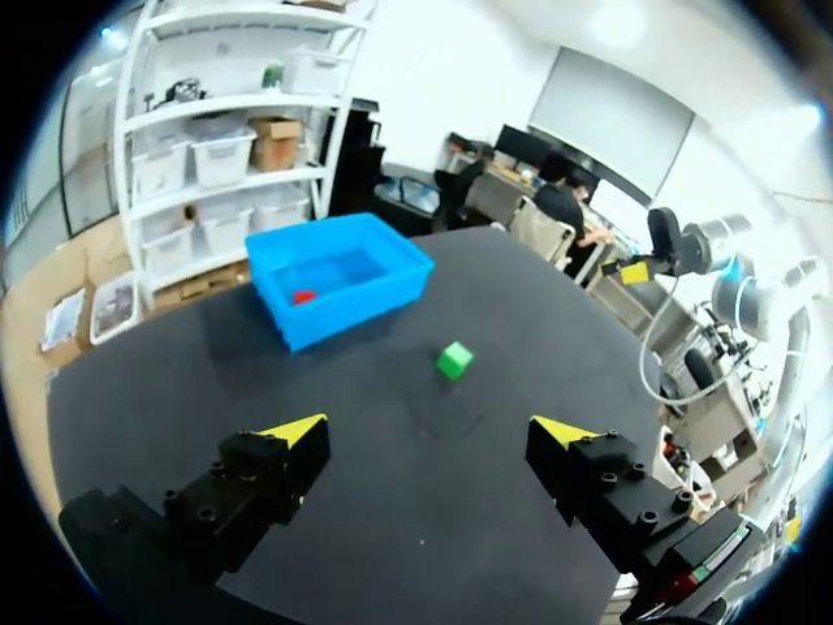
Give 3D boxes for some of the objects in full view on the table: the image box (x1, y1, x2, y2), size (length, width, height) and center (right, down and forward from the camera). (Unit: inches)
green cube: [437, 342, 474, 380], [1.3, 1.1, 1.1], [1.9, 2.5, 13.5] in

